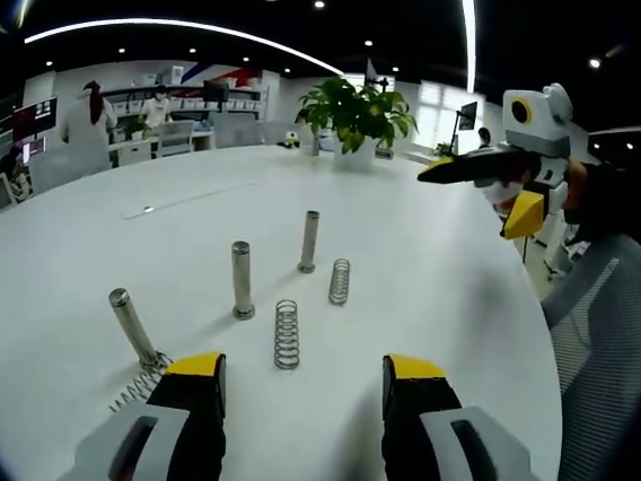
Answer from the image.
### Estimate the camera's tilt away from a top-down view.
63 degrees

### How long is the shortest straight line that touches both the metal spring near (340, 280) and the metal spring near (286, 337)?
3.0 centimetres

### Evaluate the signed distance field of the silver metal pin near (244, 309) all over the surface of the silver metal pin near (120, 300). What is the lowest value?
6.5 centimetres

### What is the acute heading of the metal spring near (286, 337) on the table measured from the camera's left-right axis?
82 degrees

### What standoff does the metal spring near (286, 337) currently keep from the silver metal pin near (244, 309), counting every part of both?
1.5 centimetres

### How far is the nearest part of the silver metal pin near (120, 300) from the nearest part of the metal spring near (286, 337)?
7.3 centimetres

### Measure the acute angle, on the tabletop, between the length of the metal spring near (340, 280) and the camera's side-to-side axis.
83 degrees

